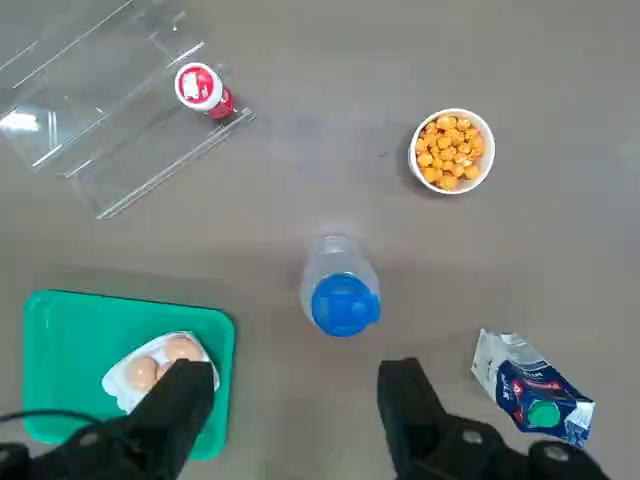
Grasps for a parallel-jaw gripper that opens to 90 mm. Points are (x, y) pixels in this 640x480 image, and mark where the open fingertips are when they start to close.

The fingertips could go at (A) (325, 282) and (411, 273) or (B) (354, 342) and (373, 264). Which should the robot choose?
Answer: B

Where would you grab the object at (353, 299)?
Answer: [[298, 304], [383, 290]]

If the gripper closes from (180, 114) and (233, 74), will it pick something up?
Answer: Yes

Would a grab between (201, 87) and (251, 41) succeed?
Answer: No

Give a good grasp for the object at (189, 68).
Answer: [[188, 115], [222, 68]]

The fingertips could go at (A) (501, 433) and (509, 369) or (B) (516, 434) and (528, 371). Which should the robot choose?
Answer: B

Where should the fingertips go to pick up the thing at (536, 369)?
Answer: [[549, 439], [567, 375]]

